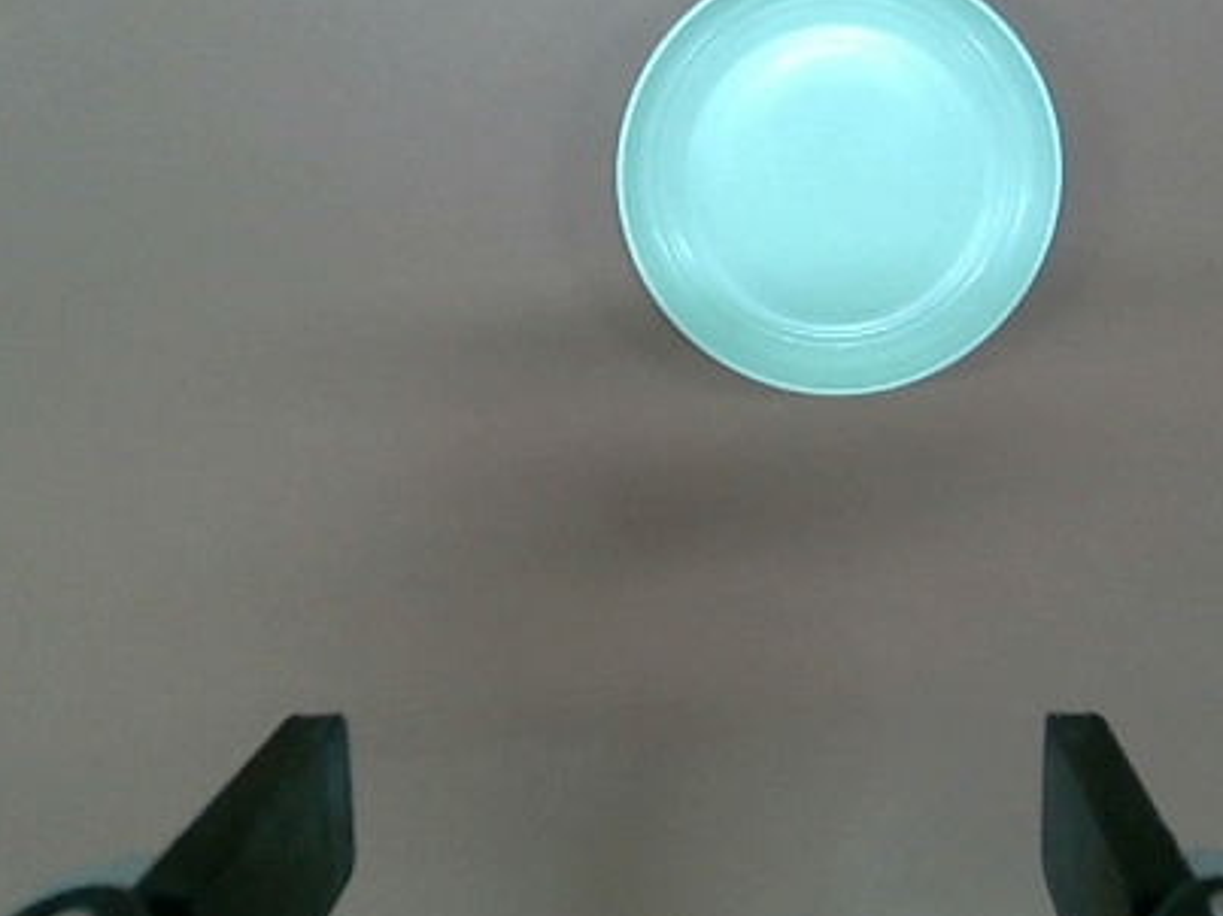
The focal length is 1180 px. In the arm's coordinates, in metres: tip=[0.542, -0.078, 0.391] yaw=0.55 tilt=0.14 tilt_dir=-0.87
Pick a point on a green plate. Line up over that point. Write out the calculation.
Green plate: pixel (842, 138)
Where the gripper would land: (732, 239)
Error right in the image ≈ 0.051 m
Error up in the image ≈ 0.045 m
Image right, in the arm's axes = (cos(yaw), sin(yaw)) = (cos(0.55), sin(0.55)) = (0.853, 0.523)
Image up, in the arm's axes = (-sin(yaw), cos(yaw)) = (-0.523, 0.853)
Move = error right * image right + error up * image up = 0.051 * (0.853, 0.523) + 0.045 * (-0.523, 0.853) = (0.020, 0.065) m
Goal = tip + move = (0.542, -0.078) + (0.020, 0.065) = (0.562, -0.013) m
Length of the move = sqrt(0.020^2 + 0.065^2) = 0.068 m
Lined up before the move (within 0.02 m)? 0.068 >= 0.02, so no
